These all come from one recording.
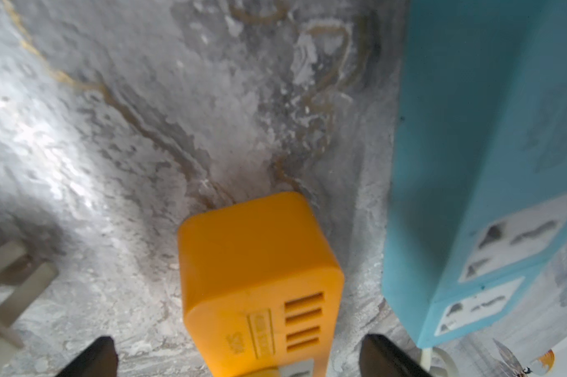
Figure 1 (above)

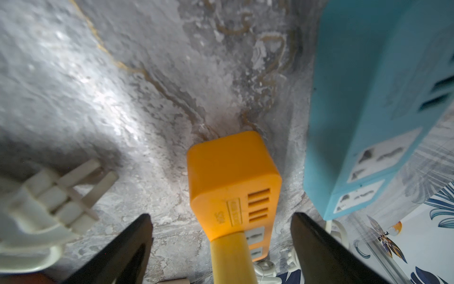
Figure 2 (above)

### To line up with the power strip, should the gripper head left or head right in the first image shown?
right

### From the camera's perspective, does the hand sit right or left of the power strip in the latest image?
left

